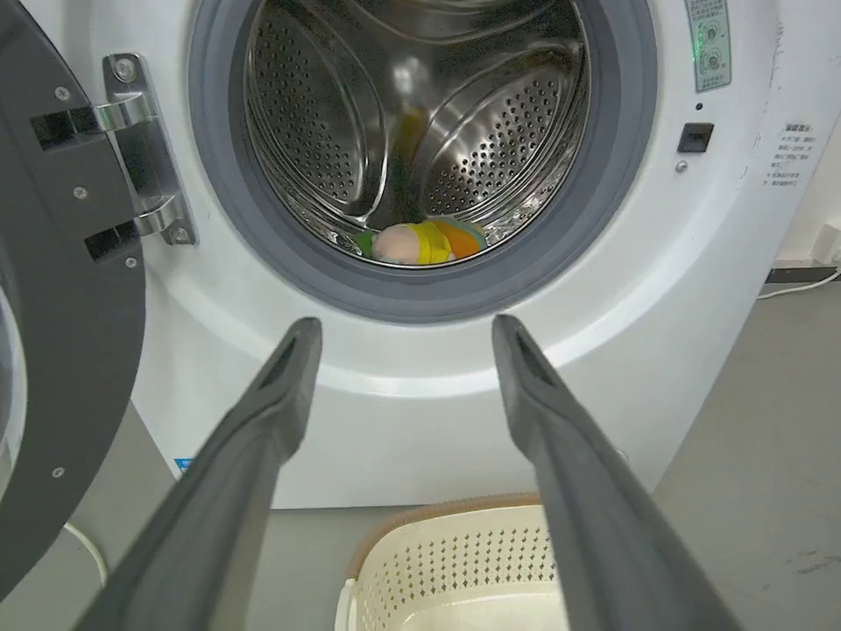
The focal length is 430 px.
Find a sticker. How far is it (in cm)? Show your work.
Position in the image: (788, 172)
Opposite edges: (784, 186), (805, 124)
Span in pixels = √((805 − 784)² + (186 − 124)²) = 65 px
True span ≈ 4.6 cm
Depth = focal length × true span / span in pixels = 430 × 4.6 / 65 = 30.4 cm
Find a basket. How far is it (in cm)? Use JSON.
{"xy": [453, 568], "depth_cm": 47.4}
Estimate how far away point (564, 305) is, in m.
0.408
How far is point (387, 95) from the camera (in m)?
0.653
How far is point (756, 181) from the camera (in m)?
0.321
